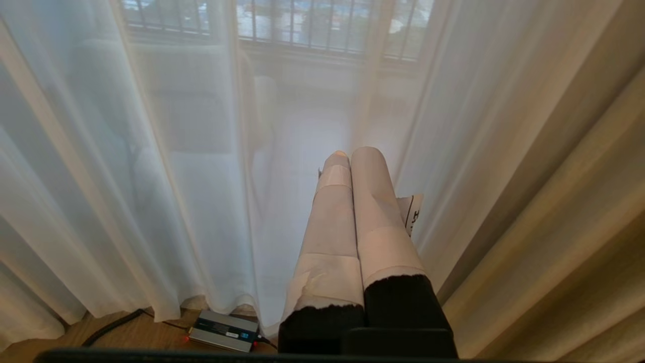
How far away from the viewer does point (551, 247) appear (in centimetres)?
51.6

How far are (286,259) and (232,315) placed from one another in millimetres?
443

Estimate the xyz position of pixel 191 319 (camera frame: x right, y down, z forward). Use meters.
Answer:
(-0.468, 0.479, 1.137)

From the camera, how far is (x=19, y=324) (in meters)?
0.91

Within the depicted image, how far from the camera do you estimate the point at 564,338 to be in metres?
0.59

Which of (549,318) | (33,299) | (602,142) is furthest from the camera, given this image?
(33,299)

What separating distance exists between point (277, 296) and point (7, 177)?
2.331 ft

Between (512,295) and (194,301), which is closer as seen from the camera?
(512,295)

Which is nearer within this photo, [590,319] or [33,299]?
[590,319]

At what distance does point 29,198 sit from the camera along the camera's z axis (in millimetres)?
699

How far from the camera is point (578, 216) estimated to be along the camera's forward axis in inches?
18.67

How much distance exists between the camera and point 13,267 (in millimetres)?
822

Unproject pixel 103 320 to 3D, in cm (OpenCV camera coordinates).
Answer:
(-74.1, 46.0, 107.5)

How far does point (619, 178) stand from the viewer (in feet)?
1.40

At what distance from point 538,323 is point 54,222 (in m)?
1.09

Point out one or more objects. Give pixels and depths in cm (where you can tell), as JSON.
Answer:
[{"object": "sheers", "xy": [177, 177]}, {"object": "small grey box", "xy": [224, 330], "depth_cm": 110.1}, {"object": "beige drape", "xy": [580, 201], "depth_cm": 47.2}, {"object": "black cable", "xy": [122, 320]}]

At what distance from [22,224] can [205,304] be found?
0.61 metres

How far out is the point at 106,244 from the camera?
0.82m
